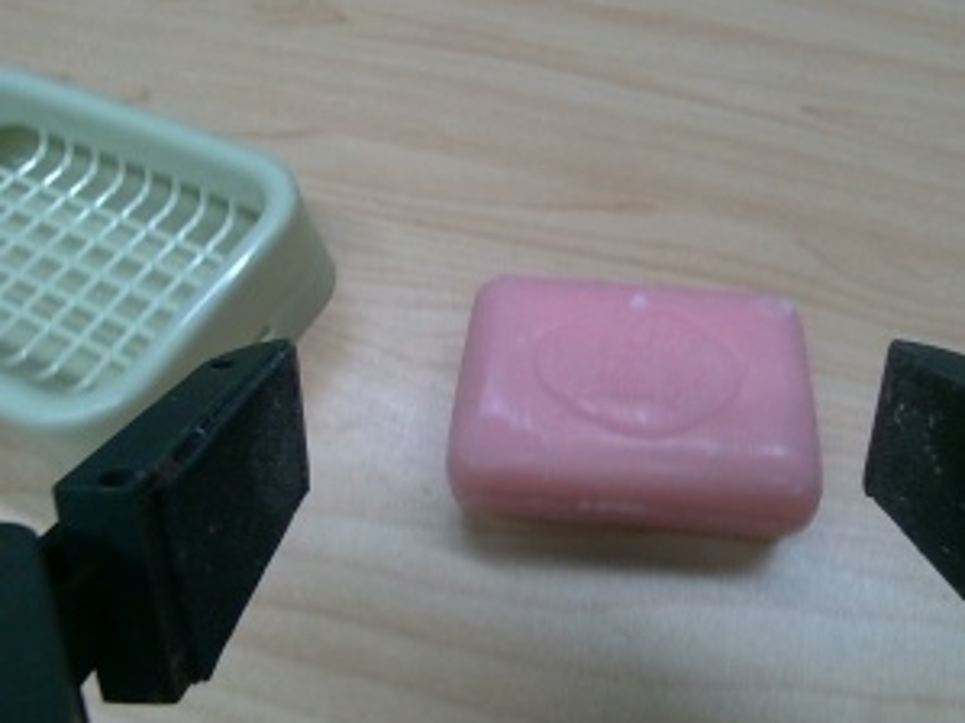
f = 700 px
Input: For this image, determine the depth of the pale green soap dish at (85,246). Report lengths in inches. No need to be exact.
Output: Around 7 in.
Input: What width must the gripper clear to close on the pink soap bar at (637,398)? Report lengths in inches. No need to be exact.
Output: Around 2 in.
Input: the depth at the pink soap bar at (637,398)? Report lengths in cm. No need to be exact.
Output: Around 15 cm.
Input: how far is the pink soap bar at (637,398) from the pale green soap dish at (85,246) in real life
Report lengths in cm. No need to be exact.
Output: Around 15 cm.
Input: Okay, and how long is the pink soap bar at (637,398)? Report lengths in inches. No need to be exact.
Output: Around 3 in.
